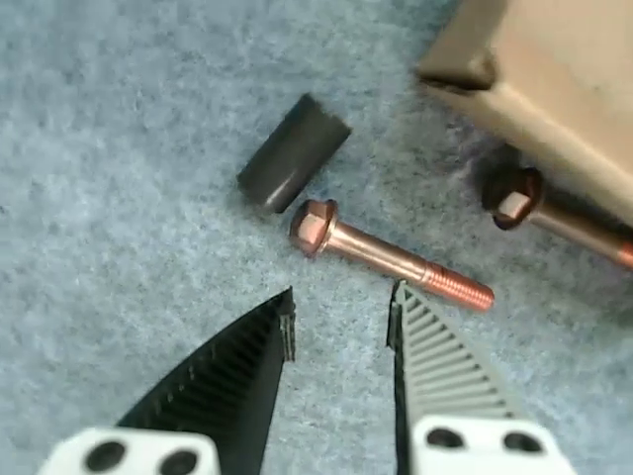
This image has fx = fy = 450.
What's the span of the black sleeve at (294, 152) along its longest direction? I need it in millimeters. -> ~34 millimeters.
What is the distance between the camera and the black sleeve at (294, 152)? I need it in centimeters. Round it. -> ~13 centimeters.
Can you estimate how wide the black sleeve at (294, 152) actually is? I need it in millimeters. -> ~16 millimeters.
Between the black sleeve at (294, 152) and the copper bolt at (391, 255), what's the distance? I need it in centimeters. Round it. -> ~5 centimeters.
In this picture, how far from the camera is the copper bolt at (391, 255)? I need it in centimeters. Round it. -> ~15 centimeters.
